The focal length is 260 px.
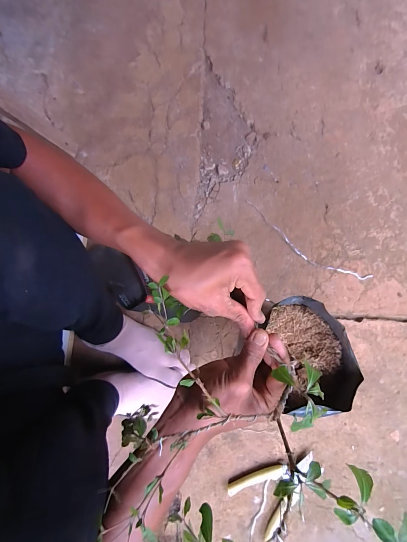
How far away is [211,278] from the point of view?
9.04 inches

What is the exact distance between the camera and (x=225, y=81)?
686mm

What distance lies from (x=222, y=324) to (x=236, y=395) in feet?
1.001

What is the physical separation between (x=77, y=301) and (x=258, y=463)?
0.434m

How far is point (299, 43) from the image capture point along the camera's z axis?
0.692m

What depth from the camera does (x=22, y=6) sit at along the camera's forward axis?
2.555 feet

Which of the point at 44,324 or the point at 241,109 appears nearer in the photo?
the point at 44,324

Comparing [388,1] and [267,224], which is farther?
[388,1]

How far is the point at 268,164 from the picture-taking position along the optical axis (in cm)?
62.0

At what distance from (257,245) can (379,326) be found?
0.298m

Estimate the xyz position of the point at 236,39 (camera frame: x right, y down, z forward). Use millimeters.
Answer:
(93, -638, 724)

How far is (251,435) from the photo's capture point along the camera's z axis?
48.0 centimetres

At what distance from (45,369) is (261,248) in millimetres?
439

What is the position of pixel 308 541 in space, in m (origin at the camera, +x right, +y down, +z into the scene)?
(0.185, 0.473, 0.439)

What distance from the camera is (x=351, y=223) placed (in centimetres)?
57.7

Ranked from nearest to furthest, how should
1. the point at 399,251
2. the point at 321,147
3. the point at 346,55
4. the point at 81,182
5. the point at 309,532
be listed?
the point at 81,182
the point at 309,532
the point at 399,251
the point at 321,147
the point at 346,55

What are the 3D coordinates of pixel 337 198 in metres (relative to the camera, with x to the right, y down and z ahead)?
(0.313, -0.169, 0.594)

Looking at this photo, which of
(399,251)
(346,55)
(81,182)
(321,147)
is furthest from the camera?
(346,55)

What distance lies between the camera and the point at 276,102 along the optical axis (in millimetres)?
666

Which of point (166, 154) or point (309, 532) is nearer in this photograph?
point (309, 532)

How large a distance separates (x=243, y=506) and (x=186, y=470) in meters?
0.331

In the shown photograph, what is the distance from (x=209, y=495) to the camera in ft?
1.503

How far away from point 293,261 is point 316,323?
0.192 meters
